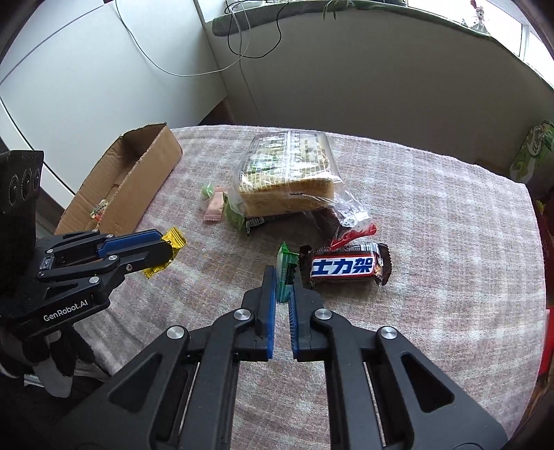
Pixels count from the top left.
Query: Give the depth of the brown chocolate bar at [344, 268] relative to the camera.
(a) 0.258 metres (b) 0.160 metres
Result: (b)
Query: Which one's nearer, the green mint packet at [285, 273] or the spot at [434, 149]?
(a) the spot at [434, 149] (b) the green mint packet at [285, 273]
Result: (b)
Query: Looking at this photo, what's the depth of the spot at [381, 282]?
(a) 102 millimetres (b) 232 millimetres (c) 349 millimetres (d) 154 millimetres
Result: (d)
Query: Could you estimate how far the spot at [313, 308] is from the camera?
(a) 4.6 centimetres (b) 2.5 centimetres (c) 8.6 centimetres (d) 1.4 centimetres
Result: (c)
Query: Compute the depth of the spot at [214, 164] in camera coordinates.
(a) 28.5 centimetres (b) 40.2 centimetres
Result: (a)
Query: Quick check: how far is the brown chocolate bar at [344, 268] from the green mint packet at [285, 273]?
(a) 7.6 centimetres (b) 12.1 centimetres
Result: (a)
